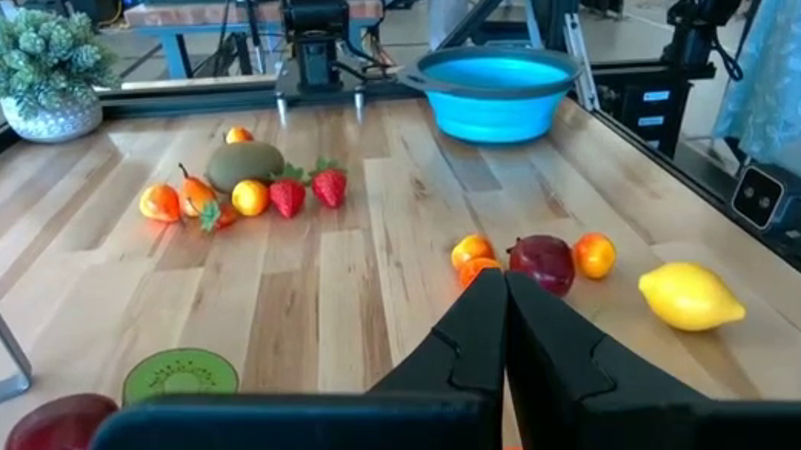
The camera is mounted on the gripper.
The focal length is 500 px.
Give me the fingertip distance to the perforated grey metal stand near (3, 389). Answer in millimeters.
337 mm
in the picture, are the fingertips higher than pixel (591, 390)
yes
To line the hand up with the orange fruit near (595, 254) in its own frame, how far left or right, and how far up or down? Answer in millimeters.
right 92 mm, down 99 mm
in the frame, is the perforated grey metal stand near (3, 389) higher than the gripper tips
no
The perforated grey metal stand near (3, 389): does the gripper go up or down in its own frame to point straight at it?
down
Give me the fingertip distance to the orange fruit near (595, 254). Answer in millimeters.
277 mm
